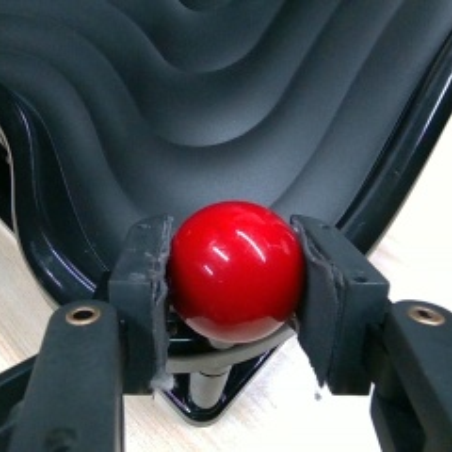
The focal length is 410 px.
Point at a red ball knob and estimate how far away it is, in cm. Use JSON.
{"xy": [236, 260], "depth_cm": 7.9}
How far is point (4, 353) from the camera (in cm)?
21.7
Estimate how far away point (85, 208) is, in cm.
14.6
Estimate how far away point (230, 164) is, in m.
0.161
